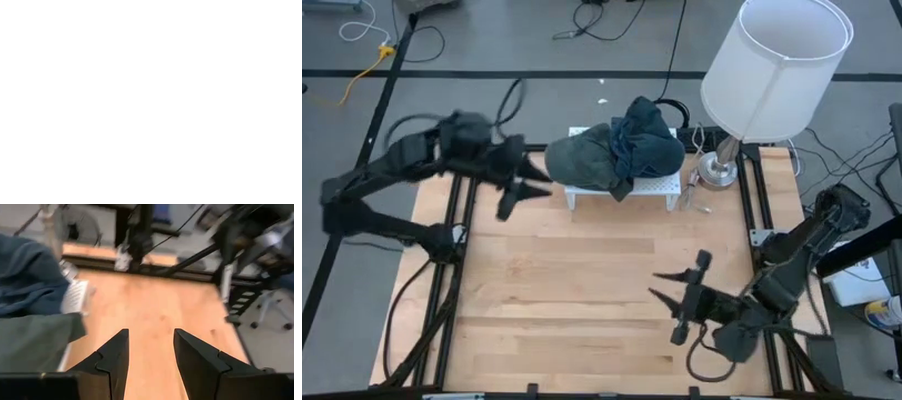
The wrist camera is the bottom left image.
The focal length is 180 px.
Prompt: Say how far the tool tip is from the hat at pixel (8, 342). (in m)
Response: 0.223 m.

